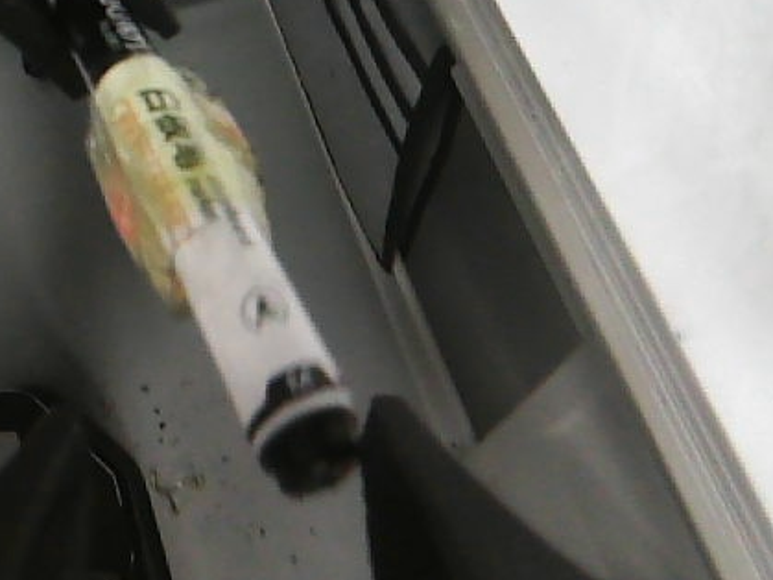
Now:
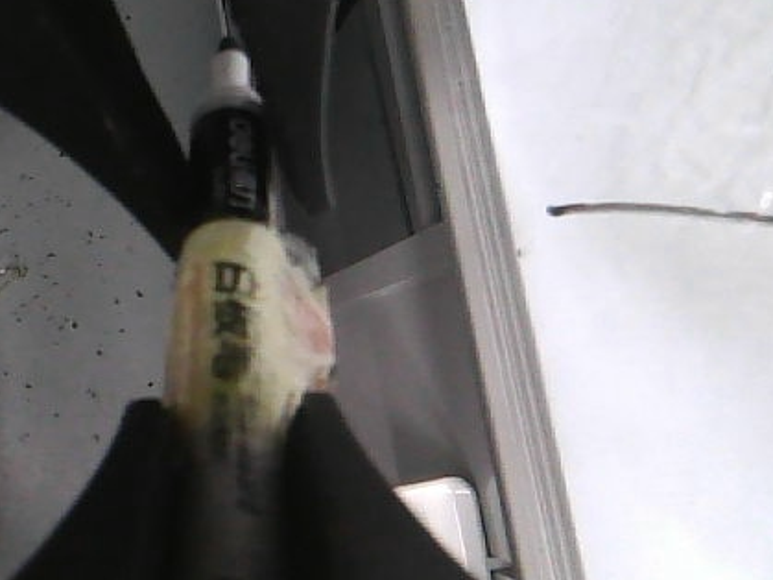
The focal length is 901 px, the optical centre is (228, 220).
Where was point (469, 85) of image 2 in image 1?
[571, 169]
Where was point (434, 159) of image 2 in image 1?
[556, 254]
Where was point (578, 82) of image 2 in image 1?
[686, 135]
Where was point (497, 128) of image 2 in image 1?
[613, 205]
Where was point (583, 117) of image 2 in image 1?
[704, 170]
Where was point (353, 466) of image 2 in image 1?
on the gripper
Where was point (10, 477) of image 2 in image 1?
out of view
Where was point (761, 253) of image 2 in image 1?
out of view
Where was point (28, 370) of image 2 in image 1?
out of view
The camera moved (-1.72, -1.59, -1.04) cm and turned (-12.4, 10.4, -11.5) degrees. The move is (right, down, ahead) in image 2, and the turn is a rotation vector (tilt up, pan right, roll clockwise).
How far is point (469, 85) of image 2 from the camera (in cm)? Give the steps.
Same point in image 1: (571, 169)
Lens distortion: small
Corrected for the turn = (571, 169) rotated by (12.4, -10.4, 11.5) degrees = (424, 29)
Disparity in y = 29 - 85 = -56 px
Pixels from centre = 29 - 220 = -191 px
Depth = (focal length * move down - pixels from centre * move ahead) / disparity = (901 * (-1.59) - (-191) * (-1.04)) / (-56) = (-1432.59 - 198.64) / (-56) = -1631.23 / (-56) = 29.1 cm
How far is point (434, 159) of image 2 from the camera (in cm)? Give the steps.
Same point in image 1: (556, 254)
Lens distortion: small
Corrected for the turn = (556, 254) rotated by (12.4, -10.4, 11.5) degrees = (389, 108)
Disparity in y = 108 - 159 = -51 px
Pixels from centre = 108 - 220 = -112 px
Depth = (focal length * move down - pixels from centre * move ahead) / disparity = (901 * (-1.59) - (-112) * (-1.04)) / (-51) = (-1432.59 - 116.48) / (-51) = -1549.07 / (-51) = 30.4 cm
